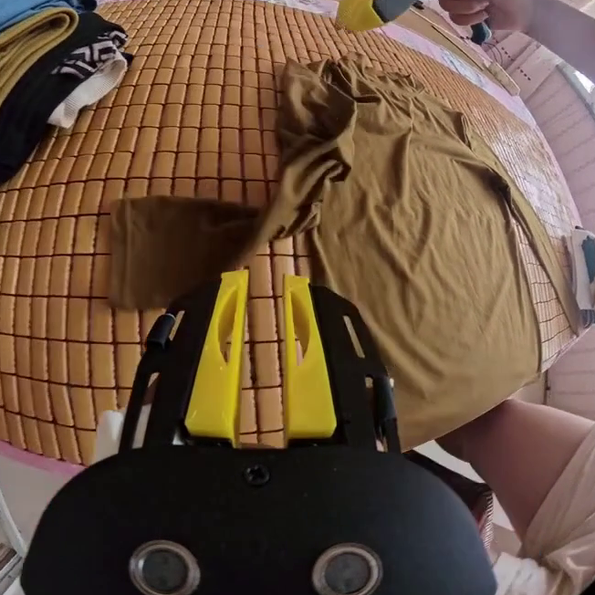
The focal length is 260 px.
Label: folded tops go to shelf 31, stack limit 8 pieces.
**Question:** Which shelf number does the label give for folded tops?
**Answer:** The label says folded tops go to shelf 31.

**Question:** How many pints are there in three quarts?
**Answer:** There are six pints in three quarts.

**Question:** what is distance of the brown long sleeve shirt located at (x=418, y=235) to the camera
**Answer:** 360 mm

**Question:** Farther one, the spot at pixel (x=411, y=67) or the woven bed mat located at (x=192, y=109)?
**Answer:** the spot at pixel (x=411, y=67)

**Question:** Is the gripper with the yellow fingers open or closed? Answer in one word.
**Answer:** Open

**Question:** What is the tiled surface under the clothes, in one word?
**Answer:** Mat

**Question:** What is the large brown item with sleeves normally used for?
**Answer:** It is normally worn on the upper body as clothing.

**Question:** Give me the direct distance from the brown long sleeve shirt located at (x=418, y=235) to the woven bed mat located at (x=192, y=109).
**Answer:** 385 mm

